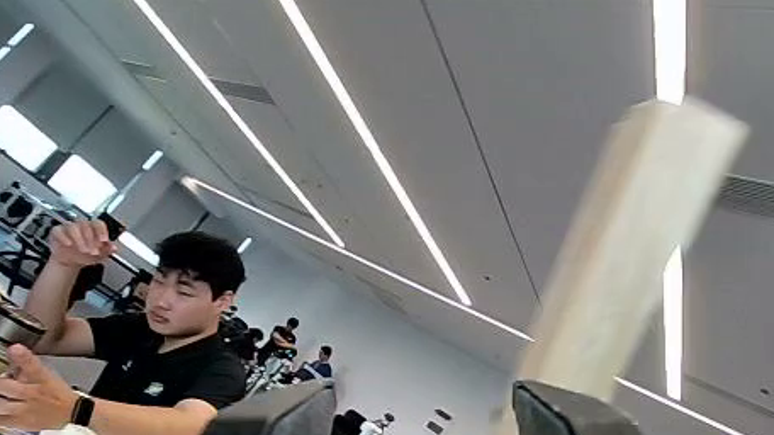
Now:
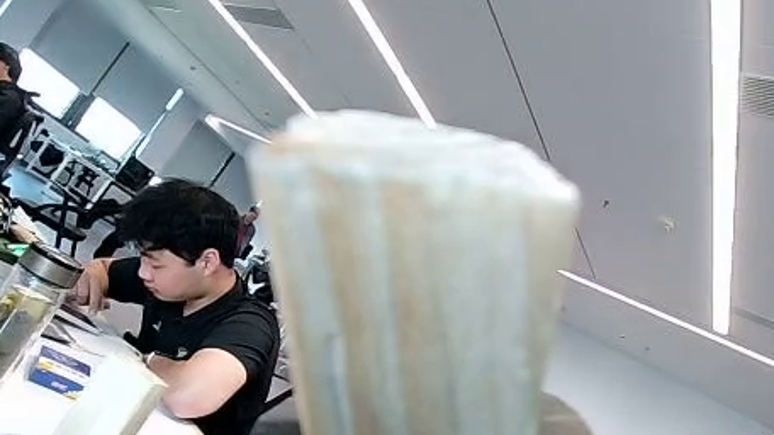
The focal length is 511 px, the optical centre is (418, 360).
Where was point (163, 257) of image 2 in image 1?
moved
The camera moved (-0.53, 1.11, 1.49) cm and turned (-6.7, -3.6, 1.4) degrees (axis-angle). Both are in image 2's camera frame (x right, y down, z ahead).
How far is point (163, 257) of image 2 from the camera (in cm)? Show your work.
Match in image 1: it moved, so can't triangulate
Estimated depth: about 105.3 cm
